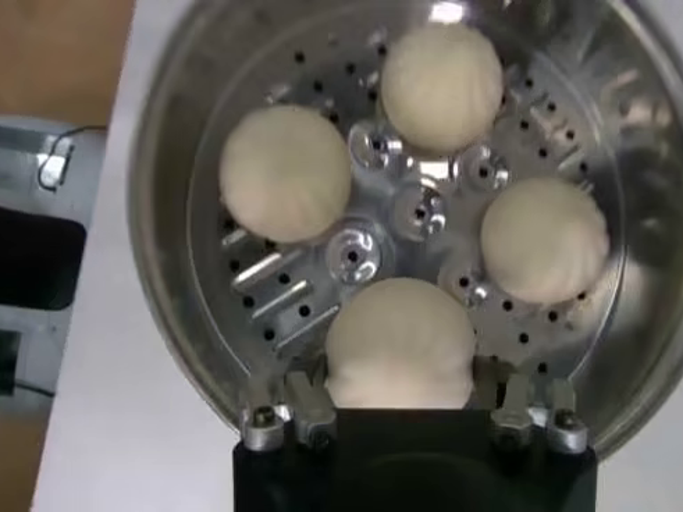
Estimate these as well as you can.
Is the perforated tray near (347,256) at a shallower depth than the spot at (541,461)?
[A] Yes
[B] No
B
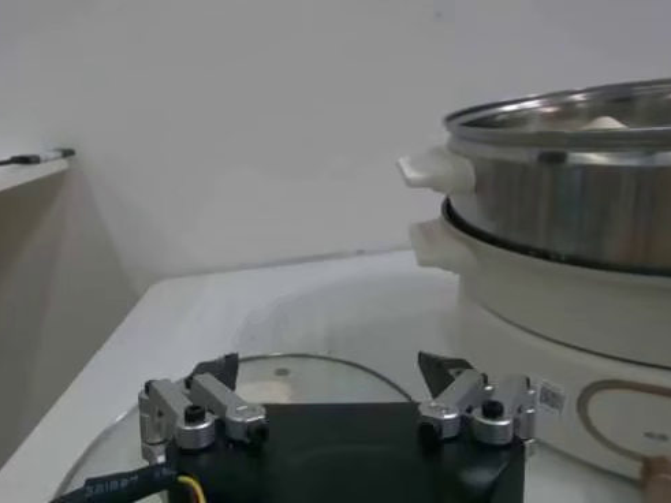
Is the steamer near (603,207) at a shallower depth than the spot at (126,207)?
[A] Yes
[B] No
A
